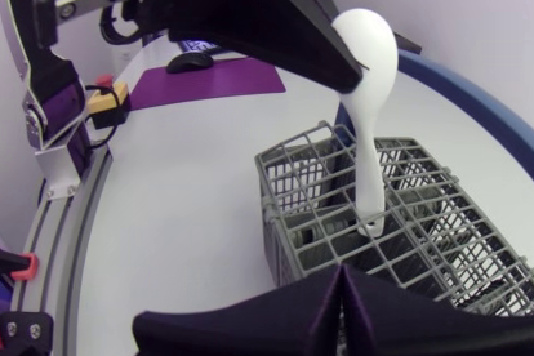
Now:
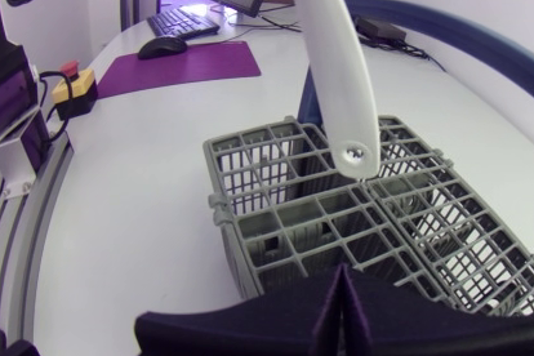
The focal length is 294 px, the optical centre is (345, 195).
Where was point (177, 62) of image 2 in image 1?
[204, 77]
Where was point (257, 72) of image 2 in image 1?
[281, 89]
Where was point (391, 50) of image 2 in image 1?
hidden
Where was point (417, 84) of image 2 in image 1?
[430, 99]
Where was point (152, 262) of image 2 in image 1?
[194, 257]
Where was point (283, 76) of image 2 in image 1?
[306, 93]
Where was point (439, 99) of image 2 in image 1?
[451, 114]
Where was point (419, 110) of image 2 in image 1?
[432, 124]
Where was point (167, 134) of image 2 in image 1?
[201, 145]
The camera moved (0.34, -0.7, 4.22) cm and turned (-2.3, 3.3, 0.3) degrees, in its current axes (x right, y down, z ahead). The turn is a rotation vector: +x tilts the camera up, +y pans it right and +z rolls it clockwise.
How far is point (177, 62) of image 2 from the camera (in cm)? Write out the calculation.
In image 1: (204, 77)
Lens distortion: too large to triangulate
Depth by eye ≈ 50.8 cm
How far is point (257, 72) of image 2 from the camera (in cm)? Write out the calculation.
In image 1: (281, 89)
Lens distortion: too large to triangulate
Depth by eye ≈ 51.7 cm
